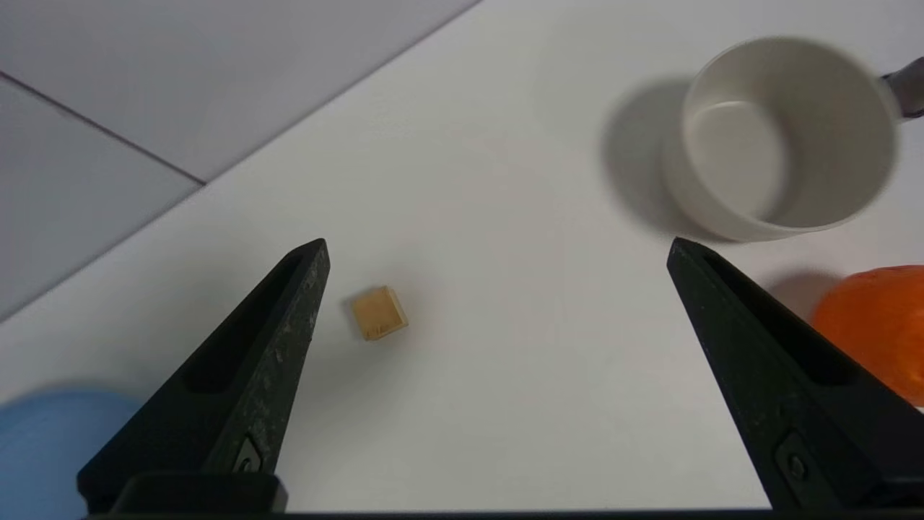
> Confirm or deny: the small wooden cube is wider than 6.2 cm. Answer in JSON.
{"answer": false}
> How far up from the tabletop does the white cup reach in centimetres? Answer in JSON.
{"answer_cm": 5.8}
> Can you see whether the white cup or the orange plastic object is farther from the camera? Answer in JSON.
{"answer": "white cup"}
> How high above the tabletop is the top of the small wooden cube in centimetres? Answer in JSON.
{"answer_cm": 2.8}
